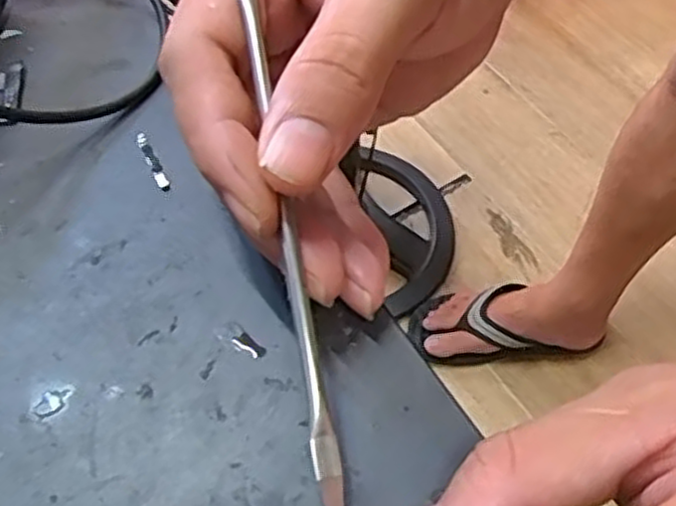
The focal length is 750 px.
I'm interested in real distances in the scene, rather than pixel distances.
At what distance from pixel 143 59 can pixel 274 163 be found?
0.373 ft

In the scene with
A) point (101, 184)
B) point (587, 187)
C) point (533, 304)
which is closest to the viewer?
point (101, 184)

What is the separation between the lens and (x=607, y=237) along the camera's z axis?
88.4 cm

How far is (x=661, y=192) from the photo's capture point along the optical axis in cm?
80.3

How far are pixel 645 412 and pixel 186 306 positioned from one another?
120 millimetres

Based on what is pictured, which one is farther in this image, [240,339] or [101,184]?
[101,184]

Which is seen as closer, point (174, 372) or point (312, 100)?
point (312, 100)

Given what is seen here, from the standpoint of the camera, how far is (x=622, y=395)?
17.0cm

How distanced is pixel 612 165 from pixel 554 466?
746 mm

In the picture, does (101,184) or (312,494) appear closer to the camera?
(312,494)

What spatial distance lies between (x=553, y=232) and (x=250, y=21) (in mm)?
1031

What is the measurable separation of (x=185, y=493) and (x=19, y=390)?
53 mm

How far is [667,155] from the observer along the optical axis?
78.2 cm

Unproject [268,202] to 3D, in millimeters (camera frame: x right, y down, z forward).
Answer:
(-16, -12, 178)

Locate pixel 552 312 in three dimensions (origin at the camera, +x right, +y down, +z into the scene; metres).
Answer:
(0.274, 0.076, 0.966)

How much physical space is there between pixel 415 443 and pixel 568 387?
89.0 cm

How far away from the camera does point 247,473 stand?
7.33 inches

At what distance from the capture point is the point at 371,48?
0.182m

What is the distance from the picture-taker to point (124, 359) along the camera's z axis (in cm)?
20.2

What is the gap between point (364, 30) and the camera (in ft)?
0.598

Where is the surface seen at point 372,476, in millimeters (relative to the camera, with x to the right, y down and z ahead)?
(8, 55, 187)

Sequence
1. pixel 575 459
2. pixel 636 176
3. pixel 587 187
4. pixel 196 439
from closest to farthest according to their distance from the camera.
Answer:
pixel 575 459
pixel 196 439
pixel 636 176
pixel 587 187

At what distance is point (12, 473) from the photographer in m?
0.186
